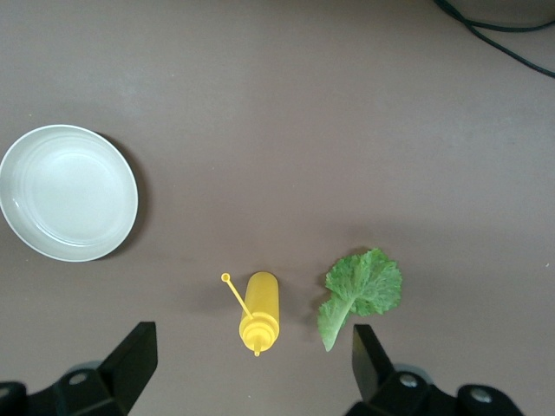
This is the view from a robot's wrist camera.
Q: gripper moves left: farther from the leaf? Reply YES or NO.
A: YES
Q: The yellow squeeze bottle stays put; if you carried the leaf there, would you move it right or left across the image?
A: left
